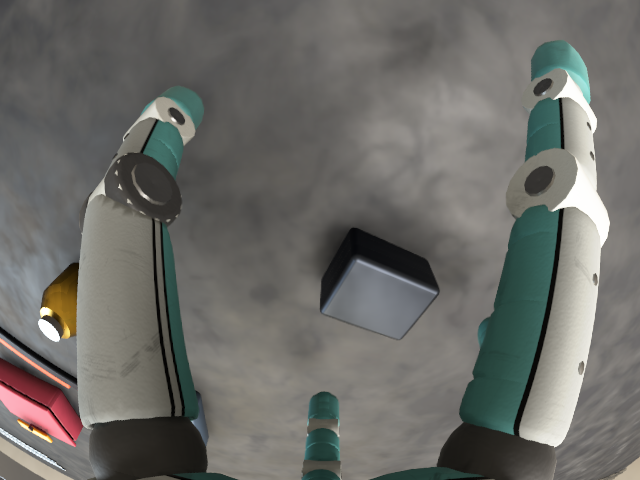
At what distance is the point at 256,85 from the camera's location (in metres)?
0.134

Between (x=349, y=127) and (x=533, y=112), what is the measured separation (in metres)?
0.088

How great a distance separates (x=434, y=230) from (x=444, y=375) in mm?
125

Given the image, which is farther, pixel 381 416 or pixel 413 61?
pixel 381 416

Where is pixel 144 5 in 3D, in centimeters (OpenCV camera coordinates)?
(-8.2, -11.0, 11.3)

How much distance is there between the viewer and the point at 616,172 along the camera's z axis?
0.460ft

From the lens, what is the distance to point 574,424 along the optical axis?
0.285 metres

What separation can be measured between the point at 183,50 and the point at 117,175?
0.106 meters

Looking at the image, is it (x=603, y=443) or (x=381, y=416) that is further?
(x=603, y=443)

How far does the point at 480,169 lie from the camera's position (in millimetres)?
148

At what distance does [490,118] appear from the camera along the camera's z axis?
0.135 metres

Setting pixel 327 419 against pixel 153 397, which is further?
pixel 327 419

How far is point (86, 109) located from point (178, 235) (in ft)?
0.292

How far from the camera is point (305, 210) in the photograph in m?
0.163

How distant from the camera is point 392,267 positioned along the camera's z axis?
14.5 centimetres

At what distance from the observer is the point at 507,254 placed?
54mm

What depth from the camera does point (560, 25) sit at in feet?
0.353

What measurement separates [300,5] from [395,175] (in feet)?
0.292

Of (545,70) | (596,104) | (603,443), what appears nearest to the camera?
(545,70)

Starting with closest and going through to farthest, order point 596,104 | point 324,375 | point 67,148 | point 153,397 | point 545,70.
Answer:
1. point 153,397
2. point 545,70
3. point 596,104
4. point 67,148
5. point 324,375

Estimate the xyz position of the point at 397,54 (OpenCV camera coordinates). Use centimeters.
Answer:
(3.3, -8.0, 12.5)

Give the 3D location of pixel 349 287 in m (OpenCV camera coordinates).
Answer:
(0.013, 0.021, 0.147)

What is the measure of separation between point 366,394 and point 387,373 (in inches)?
1.16
